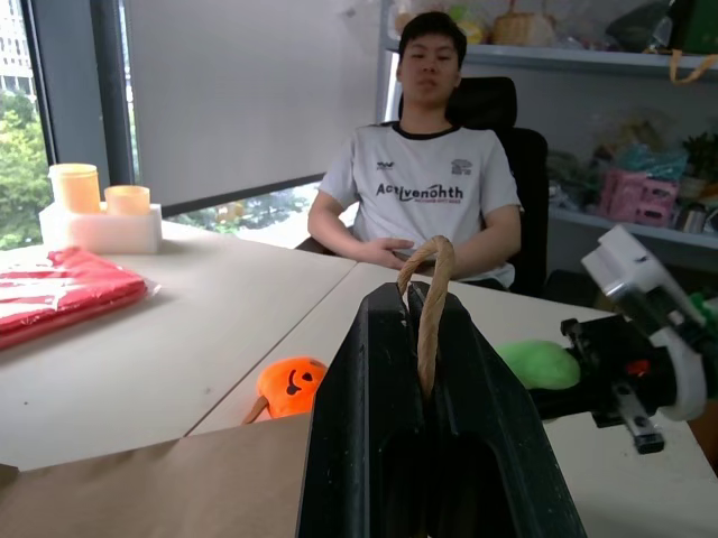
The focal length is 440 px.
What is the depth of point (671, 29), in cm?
116.8
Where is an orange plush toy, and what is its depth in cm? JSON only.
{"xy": [287, 386], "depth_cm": 33.0}
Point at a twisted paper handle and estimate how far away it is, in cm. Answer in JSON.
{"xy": [440, 246], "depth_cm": 7.6}
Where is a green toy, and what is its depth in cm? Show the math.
Pixel: (542, 364)
Opposite edges: (537, 341), (537, 388)
Span in pixels = 388 - 341 = 47 px
Physical span ≈ 2.8 cm
Depth = focal length × physical span / span in pixels = 440 × 2.8 / 47 = 26.2 cm
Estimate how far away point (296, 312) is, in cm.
52.9
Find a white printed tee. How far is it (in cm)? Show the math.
Pixel: (420, 187)
Opposite edges: (322, 181), (515, 191)
Span in pixels = √((515 - 322)² + (191 - 181)²) = 193 px
Physical span ≈ 47.7 cm
Depth = focal length × physical span / span in pixels = 440 × 47.7 / 193 = 108.7 cm
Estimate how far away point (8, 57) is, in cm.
90.0
